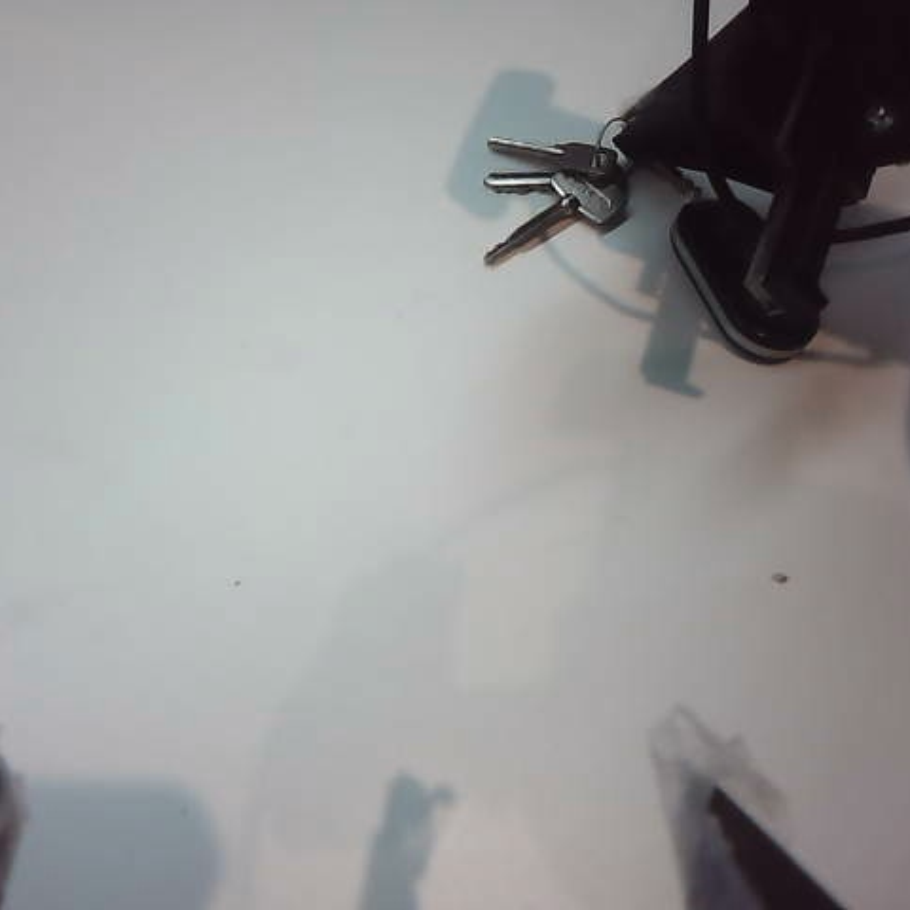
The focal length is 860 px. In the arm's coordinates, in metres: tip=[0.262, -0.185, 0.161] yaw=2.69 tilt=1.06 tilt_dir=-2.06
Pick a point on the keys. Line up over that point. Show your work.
Keys: at (560, 190)
Where the gripper would land: (342, 901)
Gap right in the picture ≈ 0.065 m
Gap up in the picture ≈ 0.237 m
Picture right, in the arm's axes = (cos(yaw), sin(yaw)) = (cos(2.69), sin(2.69)) = (-0.900, 0.436)
Picture up, in the arm's axes = (-sin(yaw), cos(yaw)) = (-0.436, -0.900)
Move = gap right · picture right + gap up · picture up = 0.065 · (-0.900, 0.436) + 0.237 · (-0.436, -0.900) = (-0.162, -0.185) m
New position = tip + move = (0.262, -0.185) + (-0.162, -0.185) = (0.100, -0.370) m
Distance to move = √((-0.162)² + (-0.185)²) = 0.246 m
Already lined up (within 0.02 m)? 0.246 ≥ 0.02, so no
